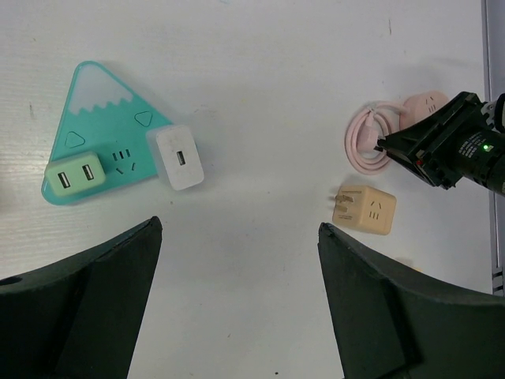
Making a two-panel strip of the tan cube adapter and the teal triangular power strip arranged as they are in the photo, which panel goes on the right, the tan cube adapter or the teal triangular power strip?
the tan cube adapter
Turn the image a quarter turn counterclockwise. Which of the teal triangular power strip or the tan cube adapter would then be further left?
the teal triangular power strip
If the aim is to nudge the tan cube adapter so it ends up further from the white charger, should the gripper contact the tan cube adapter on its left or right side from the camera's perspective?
left
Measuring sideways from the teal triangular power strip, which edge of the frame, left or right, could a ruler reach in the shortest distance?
left
